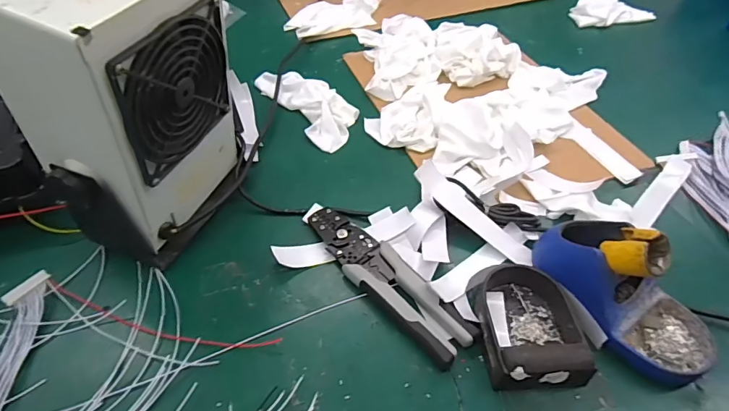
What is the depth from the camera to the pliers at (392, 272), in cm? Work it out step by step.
Edges: (312, 213), (456, 353)
True span across the line of sight ≈ 19.0 cm
Span in pixels = √((456 - 312)² + (353 - 213)²) = 201 px
Focal length ≈ 450 px
Depth = focal length × true span / span in pixels = 450 × 19.0 / 201 = 42.5 cm
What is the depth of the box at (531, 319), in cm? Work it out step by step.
Edges: (513, 263), (546, 386)
True span across the line of sight ≈ 10.8 cm
Span in pixels = √((546 - 513)² + (386 - 263)²) = 127 px
Depth = focal length × true span / span in pixels = 450 × 10.8 / 127 = 38.3 cm
